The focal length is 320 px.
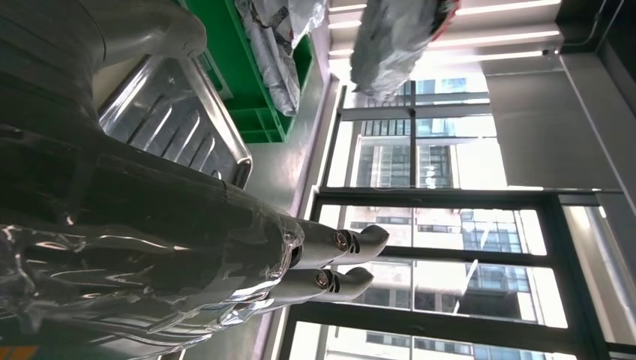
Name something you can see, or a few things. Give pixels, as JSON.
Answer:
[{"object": "box", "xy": [262, 98]}, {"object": "tray", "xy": [172, 112]}]

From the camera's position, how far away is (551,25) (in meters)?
2.91

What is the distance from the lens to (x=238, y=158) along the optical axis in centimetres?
47.8

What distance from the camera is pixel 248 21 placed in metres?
0.41

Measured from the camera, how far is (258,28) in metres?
0.42

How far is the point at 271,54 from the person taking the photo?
0.44 meters
